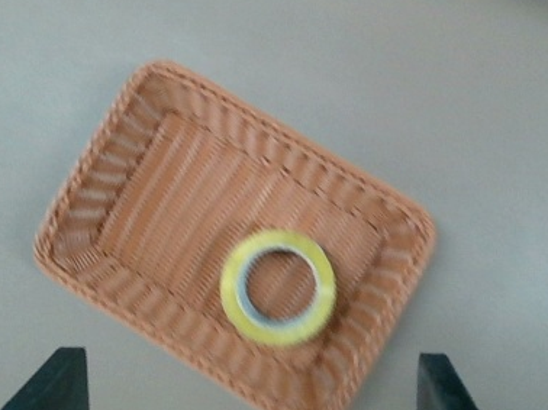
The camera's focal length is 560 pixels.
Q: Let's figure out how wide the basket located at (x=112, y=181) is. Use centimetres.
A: 24.5 centimetres
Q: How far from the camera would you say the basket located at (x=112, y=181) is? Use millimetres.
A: 596 millimetres
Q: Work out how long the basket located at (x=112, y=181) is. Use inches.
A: 13.8 inches
